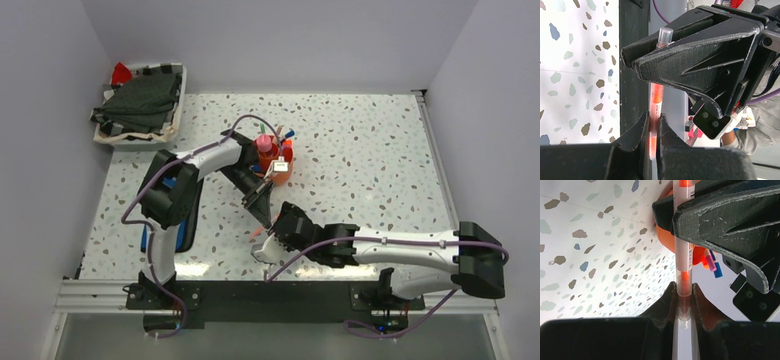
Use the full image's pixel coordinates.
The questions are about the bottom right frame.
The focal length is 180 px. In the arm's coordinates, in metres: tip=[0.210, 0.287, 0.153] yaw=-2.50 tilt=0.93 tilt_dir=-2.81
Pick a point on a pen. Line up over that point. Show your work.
Pen: pixel (683, 255)
Spot straight below the gripper: (577, 200)
Gap right in the image ≈ -0.002 m
Gap up in the image ≈ 0.054 m (measured in the arm's xy plane; from this camera angle, the point appears below the landing spot)
Image right, in the arm's axes = (cos(yaw), sin(yaw)) = (cos(-2.50), sin(-2.50)) = (-0.801, -0.598)
Image up, in the arm's axes = (-sin(yaw), cos(yaw)) = (0.598, -0.801)
Move = gap right × image right + gap up × image up = -0.002 × (-0.801, -0.598) + 0.054 × (0.598, -0.801) = (0.034, -0.042) m
Goal = tip + move = (0.210, 0.287) + (0.034, -0.042) = (0.244, 0.245) m
Distance to move = √(0.034² + (-0.042)²) = 0.054 m
Lined up before moving (within 0.02 m)? 0.054 ≥ 0.02, so no
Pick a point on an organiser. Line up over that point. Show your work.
Organiser: pixel (665, 236)
Spot straight below the gripper: (577, 200)
Gap right in the image ≈ 0.073 m
Gap up in the image ≈ -0.117 m
Image right, in the arm's axes = (cos(yaw), sin(yaw)) = (cos(-2.50), sin(-2.50)) = (-0.801, -0.598)
Image up, in the arm's axes = (-sin(yaw), cos(yaw)) = (0.598, -0.801)
Move = gap right × image right + gap up × image up = 0.073 × (-0.801, -0.598) + (-0.117) × (0.598, -0.801) = (-0.128, 0.050) m
Goal = tip + move = (0.210, 0.287) + (-0.128, 0.050) = (0.082, 0.337) m
Distance to move = √((-0.128)² + 0.050²) = 0.137 m
Lined up before moving (within 0.02 m)? 0.137 ≥ 0.02, so no
